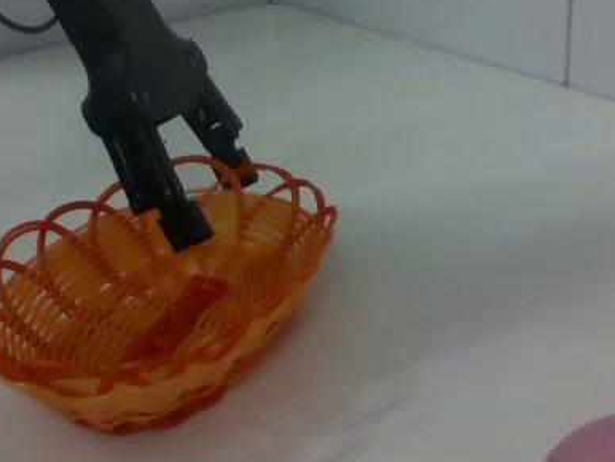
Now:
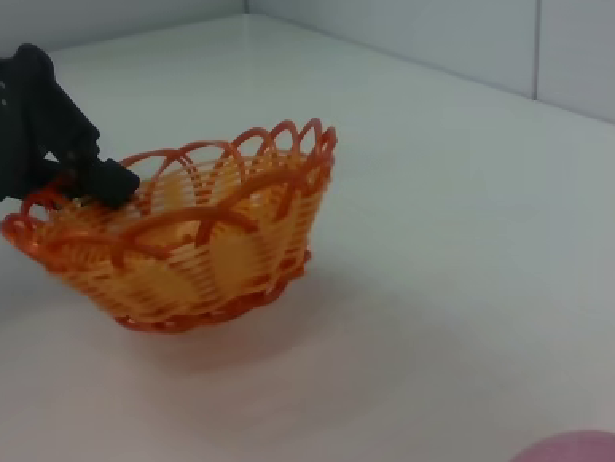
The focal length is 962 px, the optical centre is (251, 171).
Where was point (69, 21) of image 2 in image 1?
hidden
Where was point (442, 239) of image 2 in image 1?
[476, 227]
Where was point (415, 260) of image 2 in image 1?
[449, 248]
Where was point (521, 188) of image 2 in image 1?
[556, 175]
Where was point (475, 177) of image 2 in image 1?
[508, 165]
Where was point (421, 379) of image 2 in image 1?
[460, 366]
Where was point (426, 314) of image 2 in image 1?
[463, 301]
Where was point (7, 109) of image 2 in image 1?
moved
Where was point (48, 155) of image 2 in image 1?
moved
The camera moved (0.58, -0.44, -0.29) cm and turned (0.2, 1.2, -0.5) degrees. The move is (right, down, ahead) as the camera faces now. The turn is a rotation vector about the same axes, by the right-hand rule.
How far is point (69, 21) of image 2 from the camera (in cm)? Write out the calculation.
Match in image 1: hidden, so can't triangulate
Estimated depth ≈ 90.3 cm
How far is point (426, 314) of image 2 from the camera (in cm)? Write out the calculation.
Match in image 1: (463, 301)
Lens distortion: small
Without the rotation = (463, 301) rotated by (-0.2, -1.2, 0.5) degrees = (441, 306)
Parallax in x = 441 - 426 = 15 px
Pixels from centre = 441 - 251 = 190 px
Depth = (focal length * move right - pixels from centre * move ahead) / parallax = (962 * 0.58 - 190 * (-0.29)) / 15 = (557.96 - (-55.1)) / 15 = 613.06 / 15 = 40.9 cm
